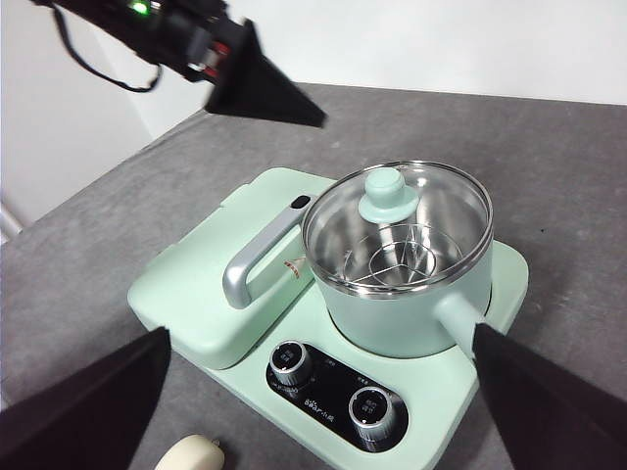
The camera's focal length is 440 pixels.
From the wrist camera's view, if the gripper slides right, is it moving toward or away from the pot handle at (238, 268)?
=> away from
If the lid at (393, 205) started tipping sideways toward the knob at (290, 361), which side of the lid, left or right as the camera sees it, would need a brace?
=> left
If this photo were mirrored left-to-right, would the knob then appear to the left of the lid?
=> no
